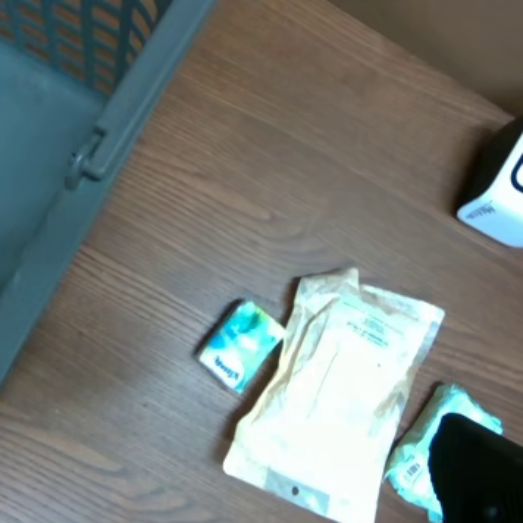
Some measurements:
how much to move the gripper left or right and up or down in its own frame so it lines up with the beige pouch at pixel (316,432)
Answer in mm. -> The in-plane displacement from the gripper axis to the beige pouch at pixel (316,432) amounts to 108 millimetres right and 257 millimetres down.
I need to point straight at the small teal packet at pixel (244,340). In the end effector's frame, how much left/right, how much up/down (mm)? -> The gripper should go 42 millimetres right and 182 millimetres down.
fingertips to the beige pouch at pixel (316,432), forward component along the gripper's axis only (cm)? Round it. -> Close to 25 centimetres.
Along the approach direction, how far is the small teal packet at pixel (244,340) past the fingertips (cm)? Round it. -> The small teal packet at pixel (244,340): 29 centimetres.
